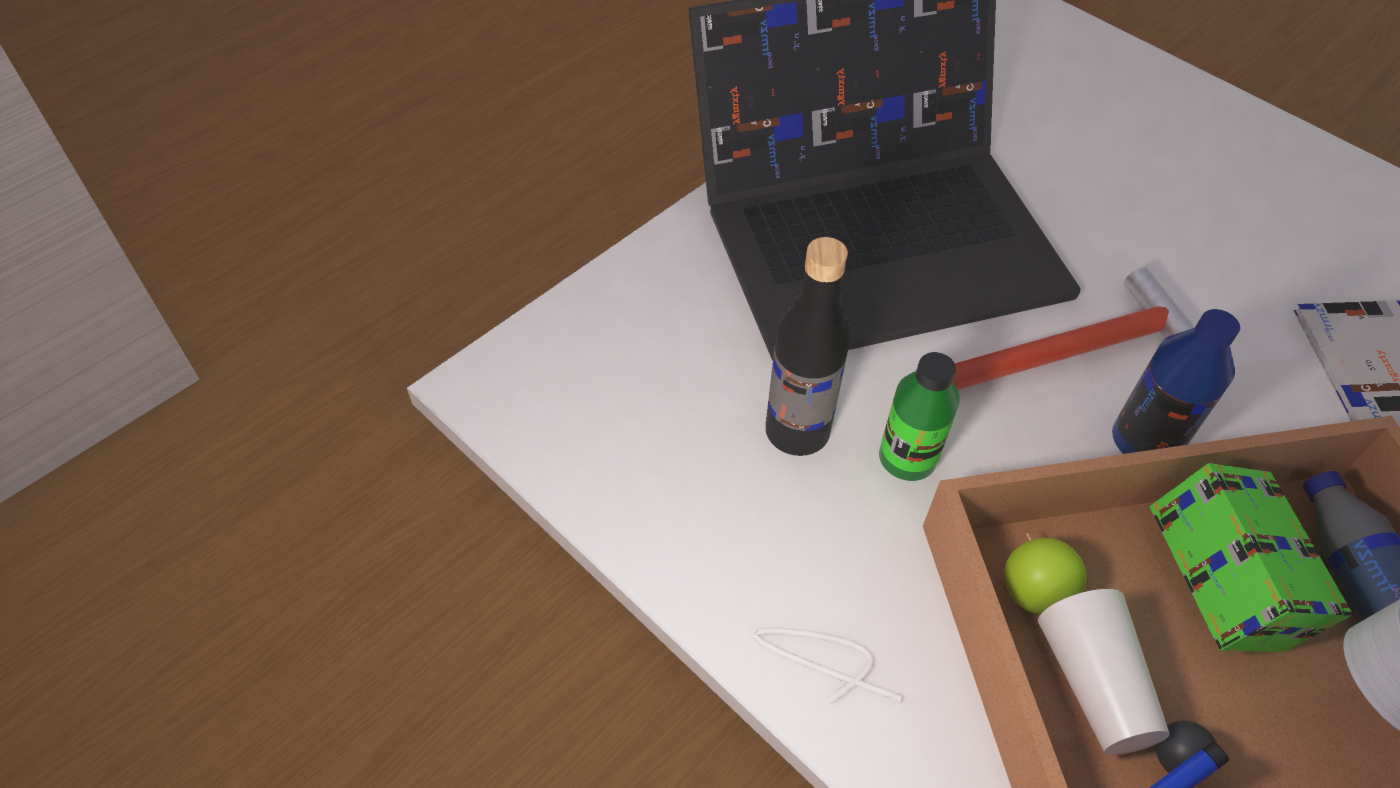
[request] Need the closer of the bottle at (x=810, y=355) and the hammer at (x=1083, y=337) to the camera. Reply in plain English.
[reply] The bottle, I think.
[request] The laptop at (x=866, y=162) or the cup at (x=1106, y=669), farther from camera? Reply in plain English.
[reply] It's the laptop.
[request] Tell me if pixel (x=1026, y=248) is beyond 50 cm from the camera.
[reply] Yes
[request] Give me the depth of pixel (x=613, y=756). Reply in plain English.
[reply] Pixel (x=613, y=756) sits about 151.1 cm away.
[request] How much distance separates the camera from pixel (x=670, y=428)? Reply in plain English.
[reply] Roughly 97.1 cm from the viewpoint.
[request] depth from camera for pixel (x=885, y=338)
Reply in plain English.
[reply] Roughly 102.9 cm from the viewpoint.
